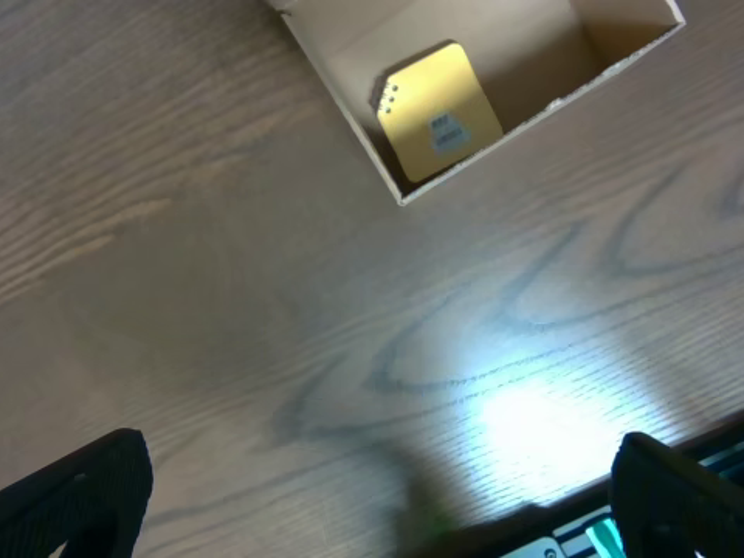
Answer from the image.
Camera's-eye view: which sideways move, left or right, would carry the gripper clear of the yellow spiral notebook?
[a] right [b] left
b
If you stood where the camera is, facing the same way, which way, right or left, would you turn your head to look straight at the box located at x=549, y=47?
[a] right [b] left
a
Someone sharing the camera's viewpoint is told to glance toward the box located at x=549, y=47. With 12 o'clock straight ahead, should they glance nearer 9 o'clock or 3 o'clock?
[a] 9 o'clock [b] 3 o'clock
b
